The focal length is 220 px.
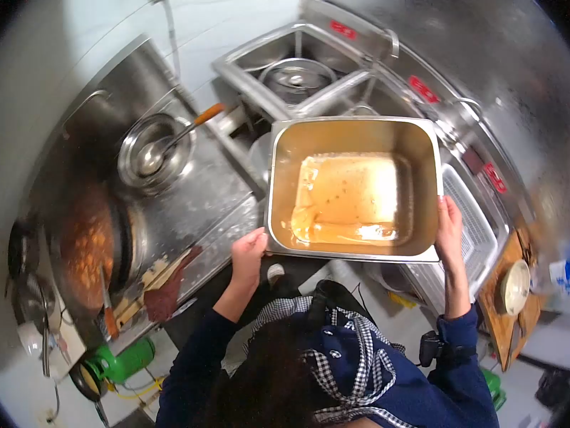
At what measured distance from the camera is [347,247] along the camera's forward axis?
0.47 metres

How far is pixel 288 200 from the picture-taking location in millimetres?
518

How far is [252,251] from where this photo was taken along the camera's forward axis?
1.203 ft

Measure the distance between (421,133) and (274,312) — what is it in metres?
0.49

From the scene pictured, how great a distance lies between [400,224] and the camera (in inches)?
17.69

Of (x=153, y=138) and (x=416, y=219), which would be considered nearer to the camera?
(x=416, y=219)

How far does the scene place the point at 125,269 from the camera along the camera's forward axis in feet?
2.19

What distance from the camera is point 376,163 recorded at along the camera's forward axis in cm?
48.2

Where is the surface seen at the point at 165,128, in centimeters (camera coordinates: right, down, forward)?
(-44.9, -33.0, 69.6)

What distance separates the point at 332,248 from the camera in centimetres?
47.7

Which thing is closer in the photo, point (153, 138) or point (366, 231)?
point (366, 231)

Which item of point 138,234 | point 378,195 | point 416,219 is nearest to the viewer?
point 416,219

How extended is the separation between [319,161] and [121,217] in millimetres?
732

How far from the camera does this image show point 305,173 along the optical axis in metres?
0.53

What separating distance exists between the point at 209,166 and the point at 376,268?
929mm

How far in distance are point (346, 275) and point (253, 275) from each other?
3.568 feet

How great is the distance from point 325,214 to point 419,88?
70.5cm

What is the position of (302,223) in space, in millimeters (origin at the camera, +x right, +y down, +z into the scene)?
(39, 21, 492)

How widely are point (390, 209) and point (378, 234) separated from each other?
67mm

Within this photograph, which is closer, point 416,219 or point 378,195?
point 416,219

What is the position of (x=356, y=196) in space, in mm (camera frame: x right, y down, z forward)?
(168, -42, 495)

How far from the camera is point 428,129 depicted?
0.32 m

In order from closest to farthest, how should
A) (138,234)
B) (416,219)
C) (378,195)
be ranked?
(416,219) < (378,195) < (138,234)
